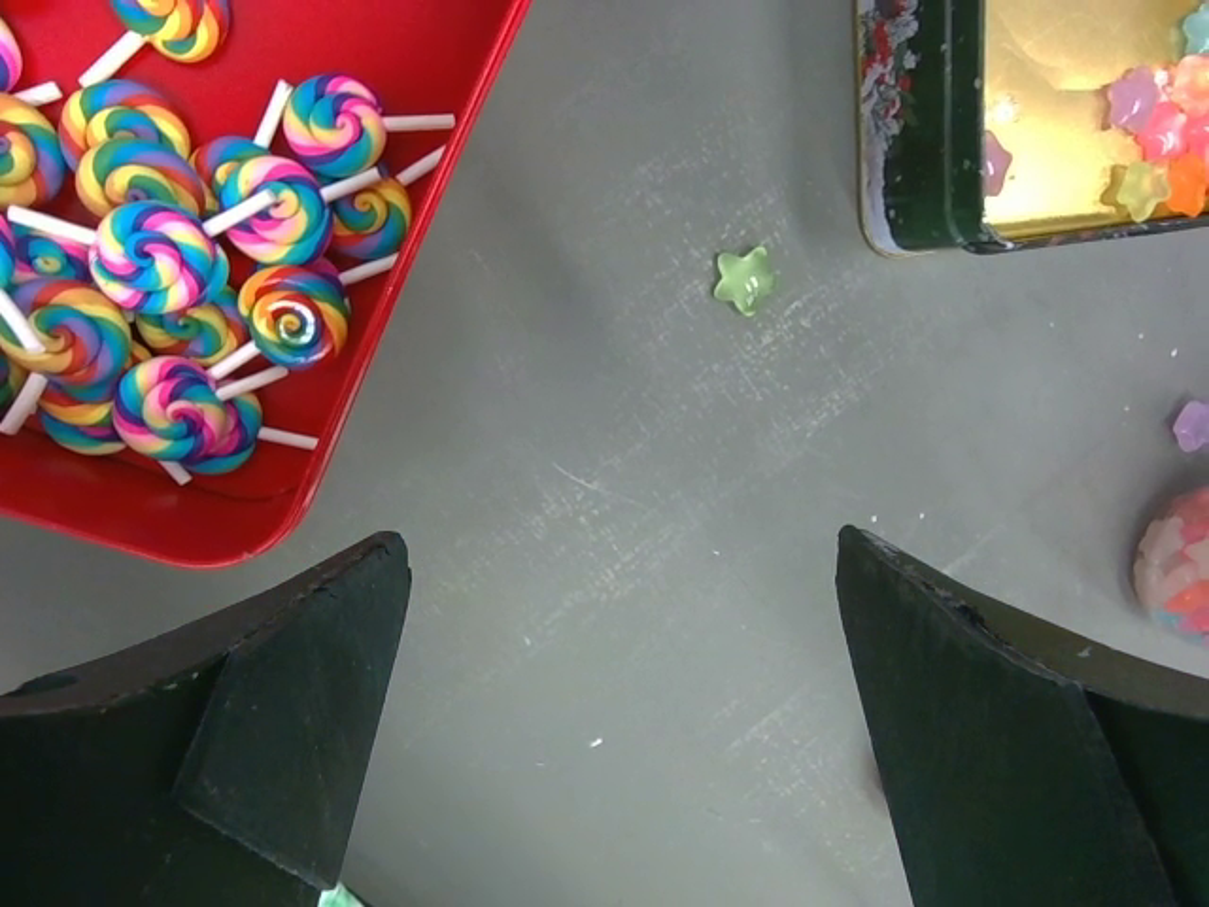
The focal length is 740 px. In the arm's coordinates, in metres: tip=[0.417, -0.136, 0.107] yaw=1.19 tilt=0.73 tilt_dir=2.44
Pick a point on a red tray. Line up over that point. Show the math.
Red tray: at (429, 55)
Spot straight below the gripper: (544, 464)
Gap right in the picture ~ -0.030 m
Gap up in the picture ~ 0.115 m
Picture right, in the arm's axes = (cos(yaw), sin(yaw)) = (cos(1.19), sin(1.19)) = (0.372, 0.928)
Picture up, in the arm's axes = (-sin(yaw), cos(yaw)) = (-0.928, 0.372)
Move = gap right * picture right + gap up * picture up = -0.030 * (0.372, 0.928) + 0.115 * (-0.928, 0.372) = (-0.118, 0.015) m
Target = tip + move = (0.417, -0.136) + (-0.118, 0.015) = (0.299, -0.121) m
Length of the move = sqrt((-0.118)**2 + 0.015**2) = 0.119 m
Lined up before the move (within 0.02 m)? 0.119 >= 0.02, so no
